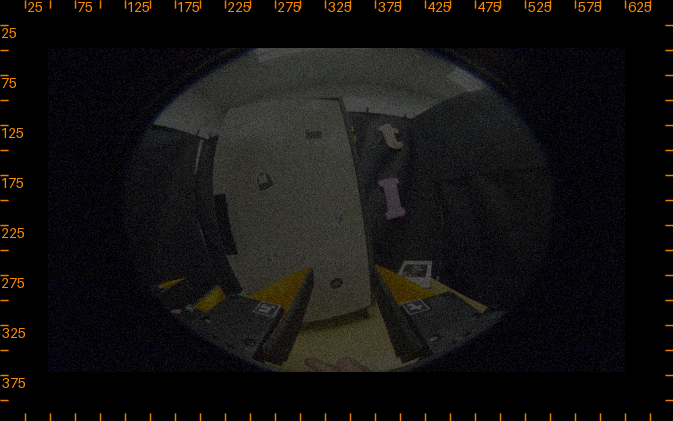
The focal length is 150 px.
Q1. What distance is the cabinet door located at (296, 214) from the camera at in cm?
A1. About 29.6 centimeters from the camera.

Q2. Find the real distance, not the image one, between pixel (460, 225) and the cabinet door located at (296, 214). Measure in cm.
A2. It comes to 120.5 centimeters.

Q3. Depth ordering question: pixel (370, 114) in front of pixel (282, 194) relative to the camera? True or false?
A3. False

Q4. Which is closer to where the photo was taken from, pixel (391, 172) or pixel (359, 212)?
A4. Should be pixel (359, 212).

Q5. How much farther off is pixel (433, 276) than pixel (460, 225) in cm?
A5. That's about 20.0 centimeters.

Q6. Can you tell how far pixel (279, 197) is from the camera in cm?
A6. Roughly 28.5 centimeters from the viewpoint.

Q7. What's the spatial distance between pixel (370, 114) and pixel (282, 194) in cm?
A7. Roughly 126.6 centimeters in a straight line.

